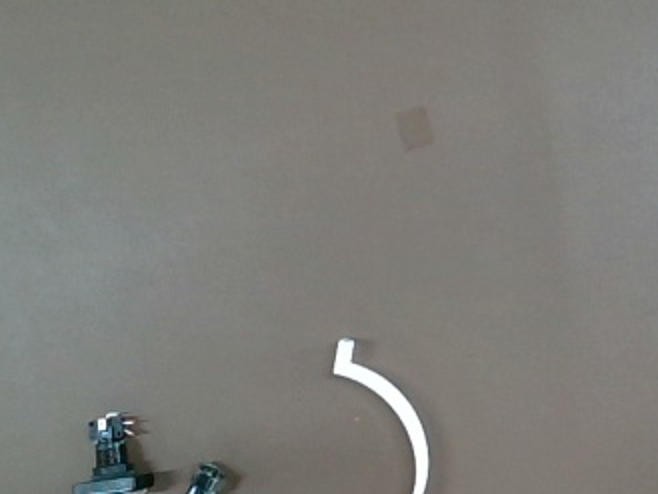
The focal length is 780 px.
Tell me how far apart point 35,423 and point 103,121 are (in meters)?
0.244

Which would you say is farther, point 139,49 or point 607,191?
point 139,49

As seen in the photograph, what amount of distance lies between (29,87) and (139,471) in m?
0.308

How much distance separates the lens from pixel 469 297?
571 mm

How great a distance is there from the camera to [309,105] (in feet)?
1.967

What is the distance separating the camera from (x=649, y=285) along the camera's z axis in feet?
1.784

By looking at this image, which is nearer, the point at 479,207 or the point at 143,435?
the point at 479,207

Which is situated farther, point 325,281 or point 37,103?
point 37,103

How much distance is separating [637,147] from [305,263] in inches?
10.23

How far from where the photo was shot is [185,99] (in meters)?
0.620

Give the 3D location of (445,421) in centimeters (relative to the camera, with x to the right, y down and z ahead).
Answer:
(8.7, 13.2, 57.3)

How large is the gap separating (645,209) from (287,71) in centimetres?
28.4

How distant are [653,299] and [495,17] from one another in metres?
0.236

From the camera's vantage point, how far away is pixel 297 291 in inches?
23.57

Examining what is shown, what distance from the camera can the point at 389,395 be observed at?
0.575m

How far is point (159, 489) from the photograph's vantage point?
2.029ft

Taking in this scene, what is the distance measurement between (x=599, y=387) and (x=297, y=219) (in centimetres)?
25.9

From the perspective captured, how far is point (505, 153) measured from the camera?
0.568 m

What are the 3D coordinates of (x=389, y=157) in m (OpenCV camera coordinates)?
(0.046, -0.066, 0.586)

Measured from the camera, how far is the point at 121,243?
0.628 metres

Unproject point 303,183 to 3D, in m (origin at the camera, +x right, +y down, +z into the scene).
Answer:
(-0.018, -0.047, 0.599)
